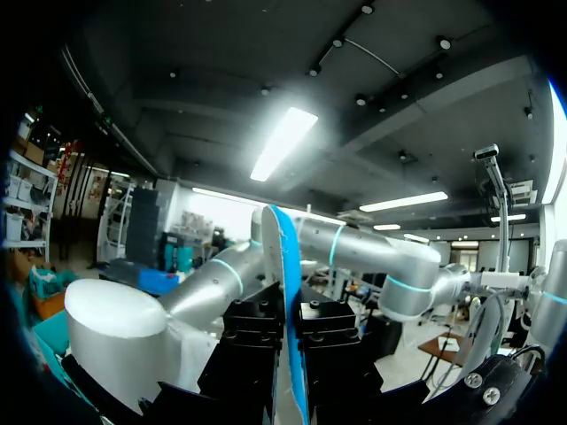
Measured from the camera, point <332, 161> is 10 feet away.
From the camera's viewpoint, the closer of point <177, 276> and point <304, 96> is point <177, 276>.
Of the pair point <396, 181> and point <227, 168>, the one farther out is point <227, 168>.
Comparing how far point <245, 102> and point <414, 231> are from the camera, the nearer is point <245, 102>.
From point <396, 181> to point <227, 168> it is 13 feet.
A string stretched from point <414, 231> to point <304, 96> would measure 20 feet.
